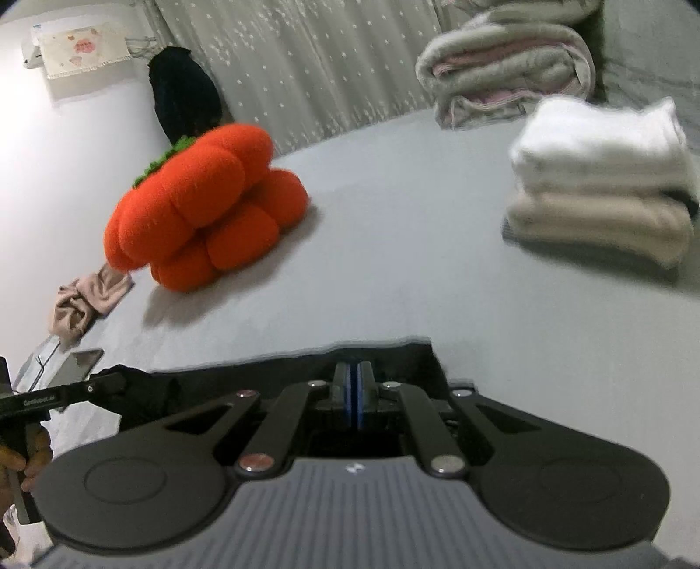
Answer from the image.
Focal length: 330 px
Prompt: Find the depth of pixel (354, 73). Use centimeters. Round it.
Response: 192 centimeters

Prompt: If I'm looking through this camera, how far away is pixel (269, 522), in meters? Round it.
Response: 0.04 meters

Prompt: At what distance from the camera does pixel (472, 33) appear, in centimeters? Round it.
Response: 61 centimeters

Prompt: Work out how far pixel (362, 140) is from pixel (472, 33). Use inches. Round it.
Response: 22 inches

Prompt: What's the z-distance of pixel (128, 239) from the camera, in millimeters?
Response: 411 millimeters

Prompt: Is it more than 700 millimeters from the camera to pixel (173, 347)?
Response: No

